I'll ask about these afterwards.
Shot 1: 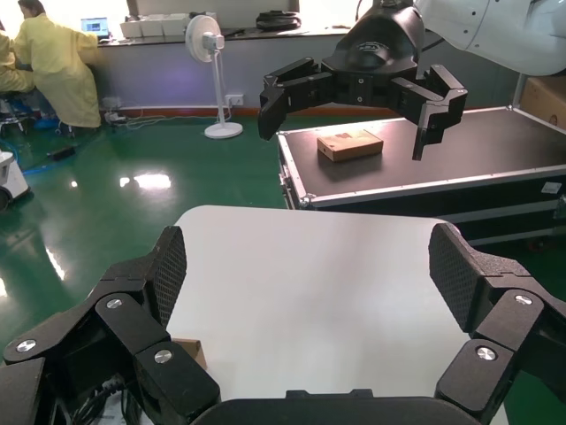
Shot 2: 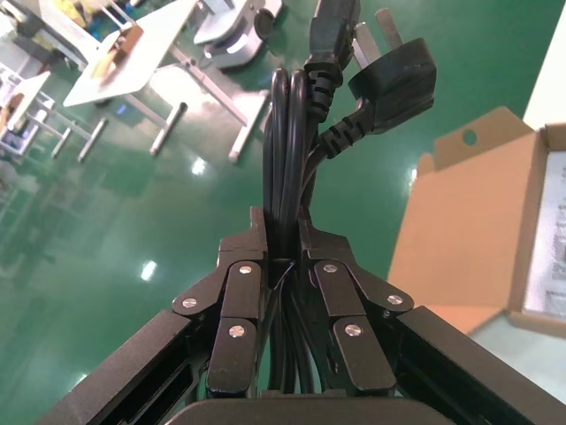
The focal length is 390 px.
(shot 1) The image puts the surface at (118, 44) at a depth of 11 ft.
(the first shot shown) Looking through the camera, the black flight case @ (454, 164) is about 5 ft away.
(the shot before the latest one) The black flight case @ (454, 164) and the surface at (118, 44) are 10 ft apart.
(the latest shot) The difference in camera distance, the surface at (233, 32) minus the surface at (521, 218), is 6 ft.
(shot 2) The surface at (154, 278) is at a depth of 7 ft.
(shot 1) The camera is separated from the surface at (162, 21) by 11 ft.
